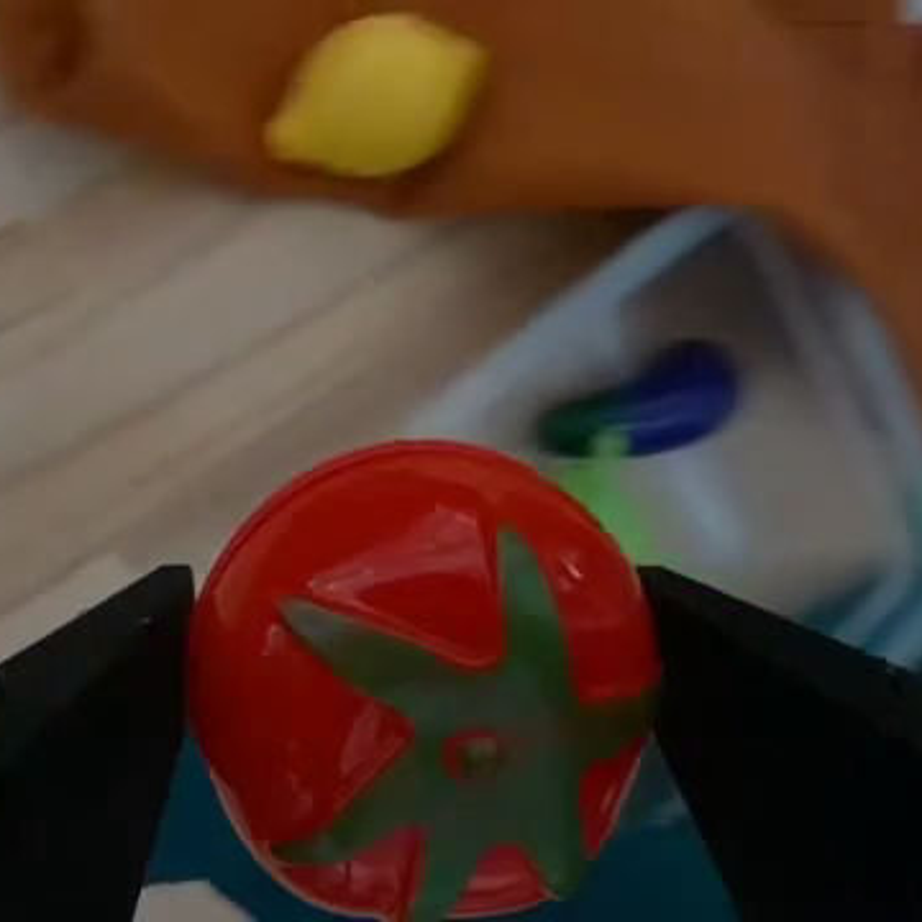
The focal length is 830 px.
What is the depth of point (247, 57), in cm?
23.8
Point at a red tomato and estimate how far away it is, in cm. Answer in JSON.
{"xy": [423, 677], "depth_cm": 8.1}
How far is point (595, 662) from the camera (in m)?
0.084
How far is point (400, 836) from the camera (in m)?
0.084
